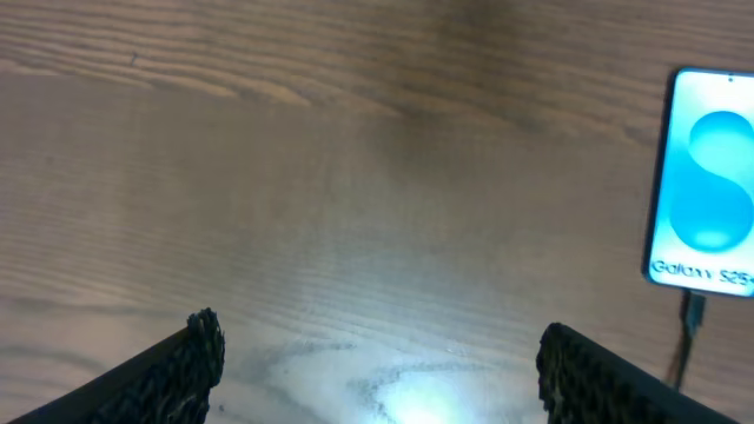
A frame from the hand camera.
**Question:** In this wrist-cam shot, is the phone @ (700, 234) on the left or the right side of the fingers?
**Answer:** Right

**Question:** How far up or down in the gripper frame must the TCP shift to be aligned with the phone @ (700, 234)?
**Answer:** 61 millimetres down

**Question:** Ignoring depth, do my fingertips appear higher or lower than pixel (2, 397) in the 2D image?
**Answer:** Higher

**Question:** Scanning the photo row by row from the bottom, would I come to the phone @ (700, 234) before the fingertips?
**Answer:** No

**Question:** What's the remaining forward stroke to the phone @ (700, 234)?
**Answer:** 166 millimetres

